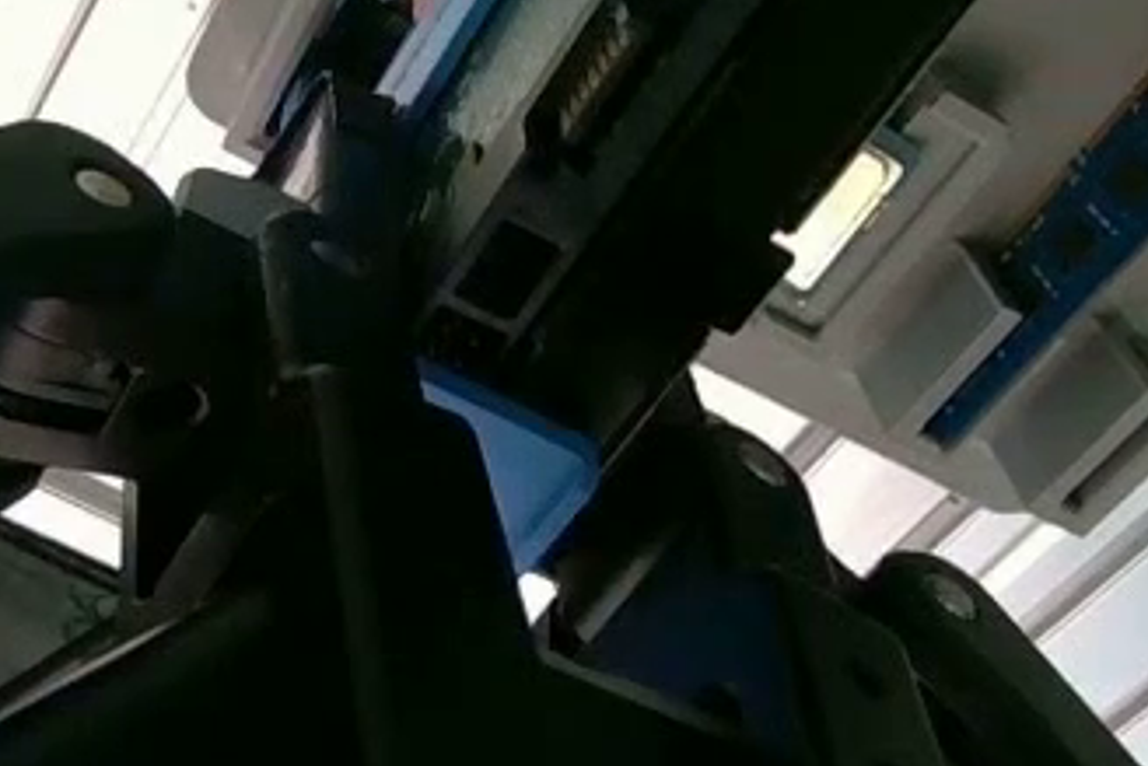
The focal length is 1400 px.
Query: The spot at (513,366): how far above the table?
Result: Roughly 6.2 inches.
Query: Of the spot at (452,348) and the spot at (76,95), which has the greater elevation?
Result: The spot at (452,348).
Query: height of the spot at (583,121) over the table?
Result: Roughly 6.1 inches.
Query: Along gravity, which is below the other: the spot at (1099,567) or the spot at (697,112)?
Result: The spot at (1099,567).
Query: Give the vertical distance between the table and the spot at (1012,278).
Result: Roughly 0.7 inches.
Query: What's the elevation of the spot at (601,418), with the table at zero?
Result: Roughly 6.2 inches.
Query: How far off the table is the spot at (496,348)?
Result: Roughly 6.2 inches.
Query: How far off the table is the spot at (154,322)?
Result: Roughly 6.4 inches.
